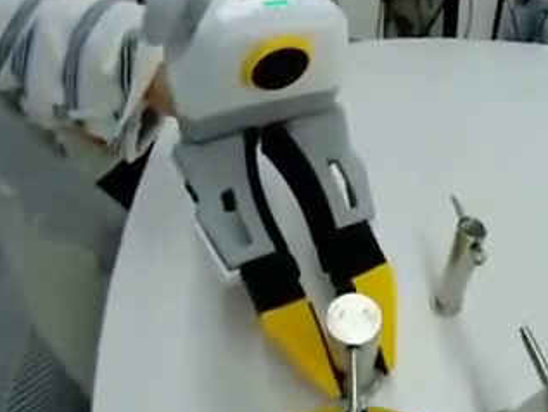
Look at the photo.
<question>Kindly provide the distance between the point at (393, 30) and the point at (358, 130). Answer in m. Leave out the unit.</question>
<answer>2.161</answer>
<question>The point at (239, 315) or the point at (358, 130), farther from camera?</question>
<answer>point at (358, 130)</answer>
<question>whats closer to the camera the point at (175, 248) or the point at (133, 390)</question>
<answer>point at (133, 390)</answer>
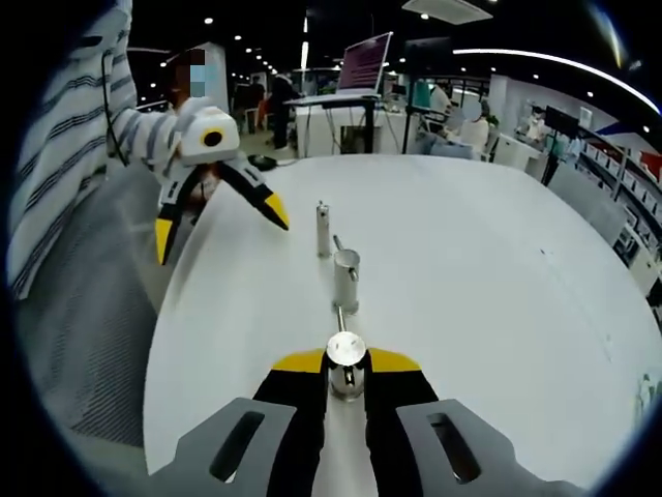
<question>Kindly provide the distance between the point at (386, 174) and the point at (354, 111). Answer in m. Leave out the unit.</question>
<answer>1.652</answer>
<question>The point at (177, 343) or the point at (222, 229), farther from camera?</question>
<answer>point at (222, 229)</answer>
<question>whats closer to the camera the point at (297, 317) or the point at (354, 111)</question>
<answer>point at (297, 317)</answer>
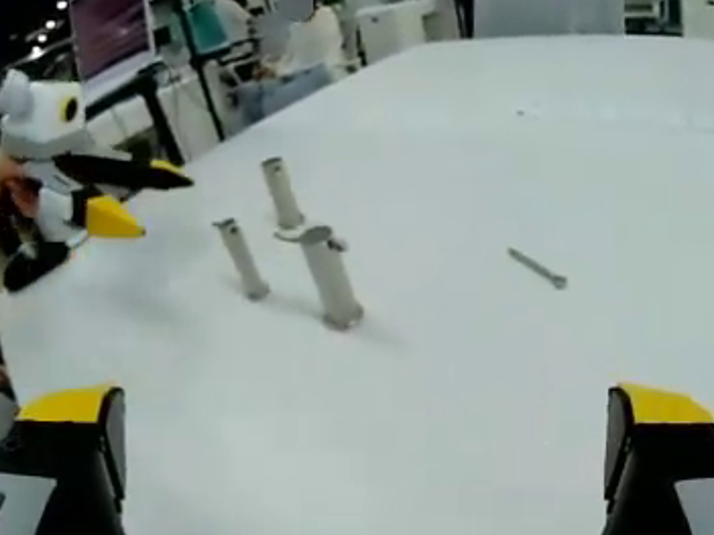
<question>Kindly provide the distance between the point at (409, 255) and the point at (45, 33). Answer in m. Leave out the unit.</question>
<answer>6.006</answer>
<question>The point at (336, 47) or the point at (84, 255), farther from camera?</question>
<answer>point at (336, 47)</answer>
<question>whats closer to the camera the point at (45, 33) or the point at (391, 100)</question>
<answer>point at (391, 100)</answer>
